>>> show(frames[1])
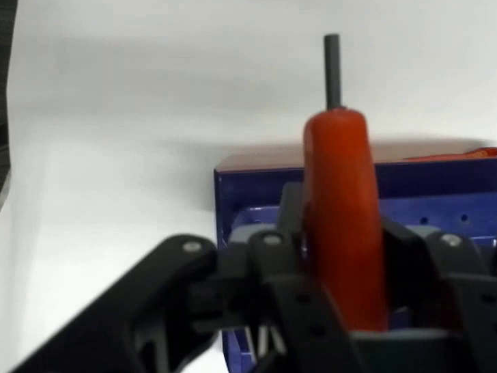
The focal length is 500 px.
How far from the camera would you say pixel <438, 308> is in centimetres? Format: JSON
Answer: {"value_cm": 10.8}
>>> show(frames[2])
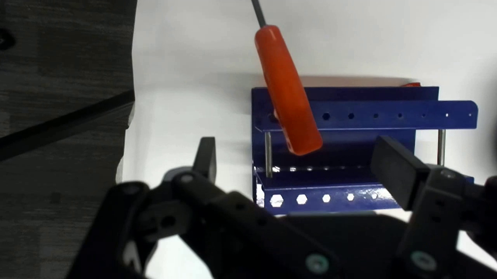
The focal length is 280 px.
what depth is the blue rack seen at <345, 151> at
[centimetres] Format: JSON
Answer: {"value_cm": 30.9}
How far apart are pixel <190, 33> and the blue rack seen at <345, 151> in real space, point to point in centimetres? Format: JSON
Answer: {"value_cm": 21.0}
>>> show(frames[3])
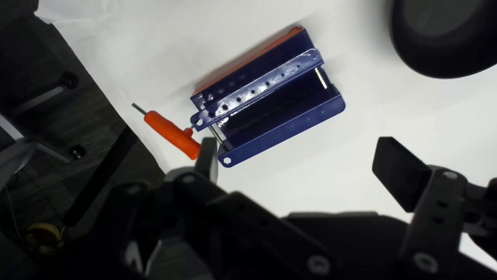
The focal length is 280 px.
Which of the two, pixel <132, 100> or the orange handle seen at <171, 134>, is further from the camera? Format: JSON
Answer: {"value": "pixel <132, 100>"}
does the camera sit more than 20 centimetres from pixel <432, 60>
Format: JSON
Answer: {"value": true}
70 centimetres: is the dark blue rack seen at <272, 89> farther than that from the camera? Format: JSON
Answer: {"value": false}
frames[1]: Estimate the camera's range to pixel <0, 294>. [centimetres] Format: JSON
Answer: {"value_cm": 30.4}
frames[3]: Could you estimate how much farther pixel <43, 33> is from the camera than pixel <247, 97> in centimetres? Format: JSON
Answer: {"value_cm": 76.1}
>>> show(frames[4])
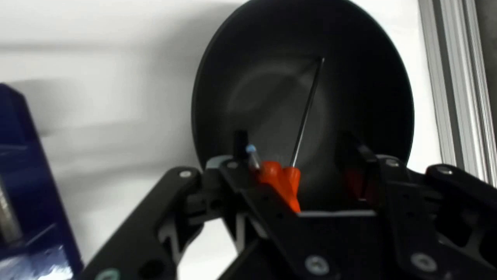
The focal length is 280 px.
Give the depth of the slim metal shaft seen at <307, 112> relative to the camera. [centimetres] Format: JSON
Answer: {"value_cm": 27.7}
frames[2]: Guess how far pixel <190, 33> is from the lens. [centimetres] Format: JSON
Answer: {"value_cm": 30.6}
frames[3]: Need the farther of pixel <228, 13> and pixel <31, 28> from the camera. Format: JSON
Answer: {"value": "pixel <31, 28>"}
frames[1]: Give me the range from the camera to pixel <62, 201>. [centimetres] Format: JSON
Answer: {"value_cm": 30.6}
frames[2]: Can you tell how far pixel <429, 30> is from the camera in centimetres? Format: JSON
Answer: {"value_cm": 32.4}
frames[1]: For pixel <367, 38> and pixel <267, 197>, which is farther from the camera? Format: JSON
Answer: {"value": "pixel <367, 38>"}
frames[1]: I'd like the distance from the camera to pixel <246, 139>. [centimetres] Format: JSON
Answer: {"value_cm": 32.1}
